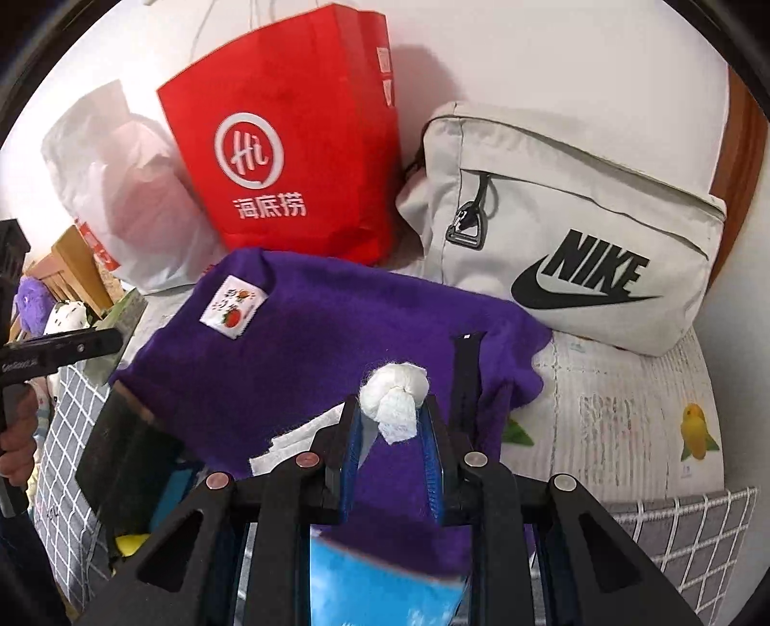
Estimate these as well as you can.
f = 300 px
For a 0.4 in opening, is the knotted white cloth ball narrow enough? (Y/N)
N
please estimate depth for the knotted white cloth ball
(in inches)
4.1 in
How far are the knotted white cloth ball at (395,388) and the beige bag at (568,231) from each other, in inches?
7.3 in
